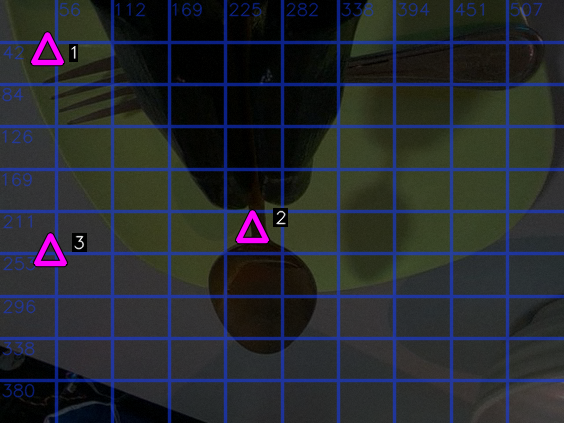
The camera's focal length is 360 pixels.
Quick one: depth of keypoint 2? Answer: 12.1 cm
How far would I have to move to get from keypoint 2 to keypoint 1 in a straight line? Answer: 12.2 cm
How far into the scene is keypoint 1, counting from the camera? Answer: 15.2 cm
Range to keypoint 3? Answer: 28.6 cm
